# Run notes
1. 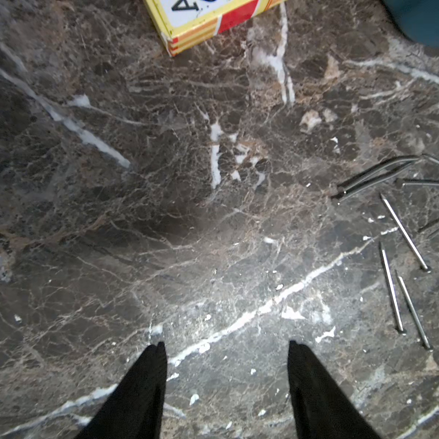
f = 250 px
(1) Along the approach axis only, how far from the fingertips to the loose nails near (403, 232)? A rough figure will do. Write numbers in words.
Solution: ten centimetres
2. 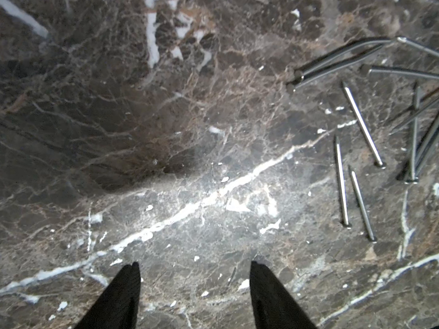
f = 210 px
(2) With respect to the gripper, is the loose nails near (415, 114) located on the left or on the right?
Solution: right
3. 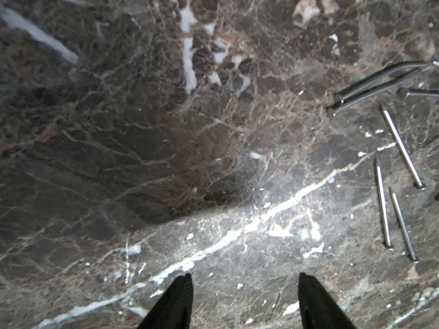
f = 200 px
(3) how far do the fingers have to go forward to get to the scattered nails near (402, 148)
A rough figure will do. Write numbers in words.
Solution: eight centimetres
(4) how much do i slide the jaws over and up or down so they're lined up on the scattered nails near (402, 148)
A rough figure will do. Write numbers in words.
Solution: right by eleven centimetres, up by four centimetres
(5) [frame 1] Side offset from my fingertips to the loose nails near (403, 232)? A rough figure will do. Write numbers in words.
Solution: right by fourteen centimetres
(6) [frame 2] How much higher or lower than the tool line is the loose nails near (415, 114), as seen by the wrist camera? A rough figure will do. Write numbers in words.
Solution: up by five centimetres
